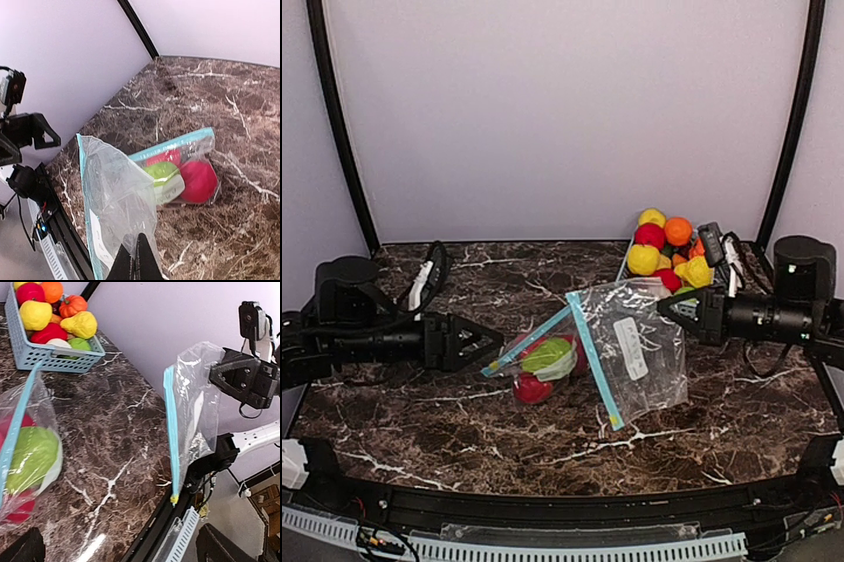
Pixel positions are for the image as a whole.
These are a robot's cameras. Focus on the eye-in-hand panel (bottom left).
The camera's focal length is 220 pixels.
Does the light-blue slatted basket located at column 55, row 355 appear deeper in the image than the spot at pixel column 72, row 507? Yes.
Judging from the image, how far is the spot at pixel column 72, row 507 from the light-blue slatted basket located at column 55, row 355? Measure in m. Just about 0.313 metres.
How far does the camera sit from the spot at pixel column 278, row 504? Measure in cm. I'd estimate 261.8 centimetres.
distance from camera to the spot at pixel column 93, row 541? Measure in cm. 32.4 centimetres from the camera.
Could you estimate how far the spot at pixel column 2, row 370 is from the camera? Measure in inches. 15.1 inches from the camera.
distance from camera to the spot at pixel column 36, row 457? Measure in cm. It's 21.8 centimetres away.
